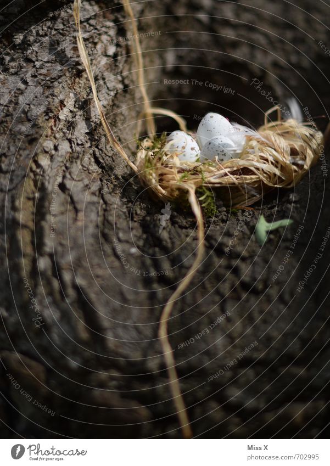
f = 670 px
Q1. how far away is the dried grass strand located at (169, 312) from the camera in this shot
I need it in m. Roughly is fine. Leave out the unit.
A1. 0.36

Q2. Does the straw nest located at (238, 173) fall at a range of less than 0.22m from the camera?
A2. no

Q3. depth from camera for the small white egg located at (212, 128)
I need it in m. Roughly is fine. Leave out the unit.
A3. 0.39

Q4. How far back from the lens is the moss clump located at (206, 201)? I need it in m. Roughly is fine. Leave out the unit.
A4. 0.37

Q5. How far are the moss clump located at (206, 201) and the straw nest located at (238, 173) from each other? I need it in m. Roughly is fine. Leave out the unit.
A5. 0.03

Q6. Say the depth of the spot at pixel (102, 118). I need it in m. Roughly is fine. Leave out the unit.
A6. 0.37

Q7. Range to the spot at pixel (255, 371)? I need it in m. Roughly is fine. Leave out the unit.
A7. 0.35

